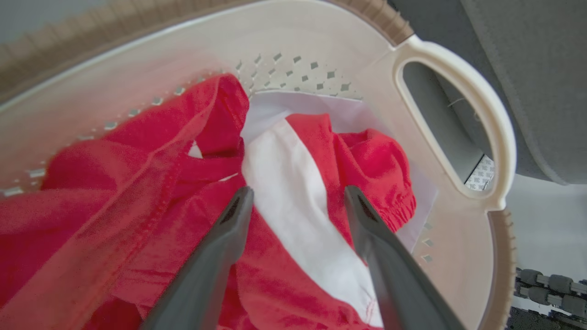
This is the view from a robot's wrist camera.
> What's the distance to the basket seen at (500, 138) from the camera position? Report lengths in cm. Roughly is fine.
10 cm
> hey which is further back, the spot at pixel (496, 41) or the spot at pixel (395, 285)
The spot at pixel (496, 41)
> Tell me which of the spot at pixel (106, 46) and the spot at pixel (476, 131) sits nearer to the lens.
The spot at pixel (106, 46)
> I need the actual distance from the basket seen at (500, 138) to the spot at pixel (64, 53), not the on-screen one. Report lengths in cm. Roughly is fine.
19 cm
